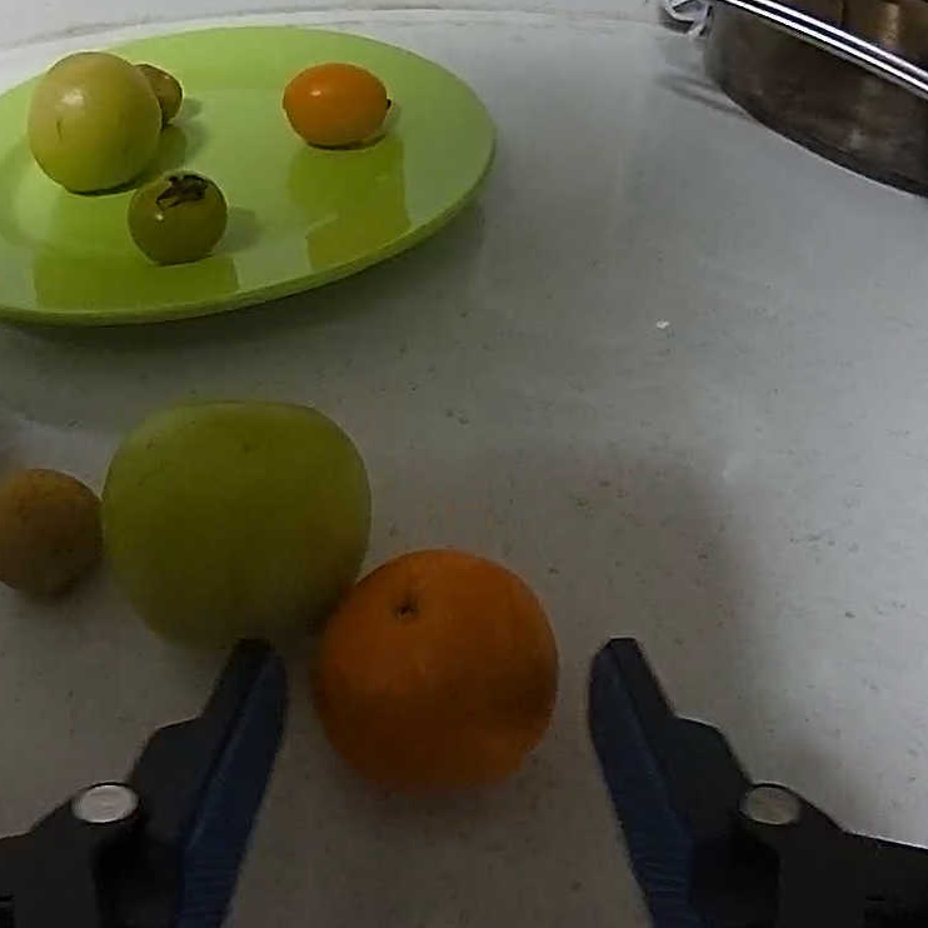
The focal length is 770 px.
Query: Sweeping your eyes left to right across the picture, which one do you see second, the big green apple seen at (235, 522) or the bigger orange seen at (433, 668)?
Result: The bigger orange
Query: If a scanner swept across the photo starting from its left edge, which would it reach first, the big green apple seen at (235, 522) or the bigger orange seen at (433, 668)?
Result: The big green apple
